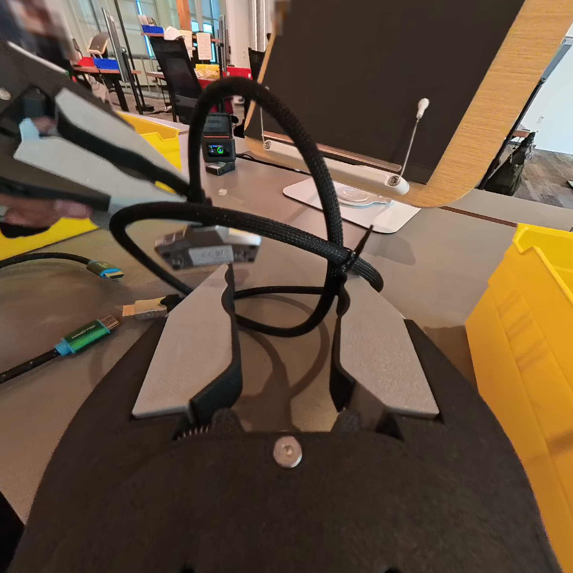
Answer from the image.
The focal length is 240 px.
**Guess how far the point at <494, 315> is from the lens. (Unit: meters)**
About 0.189 meters

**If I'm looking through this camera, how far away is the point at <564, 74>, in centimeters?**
About 400.4 centimeters

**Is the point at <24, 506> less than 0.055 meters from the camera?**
No

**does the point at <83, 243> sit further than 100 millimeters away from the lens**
Yes

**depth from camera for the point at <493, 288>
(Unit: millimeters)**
About 198 millimeters

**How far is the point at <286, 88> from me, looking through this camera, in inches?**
About 13.7 inches

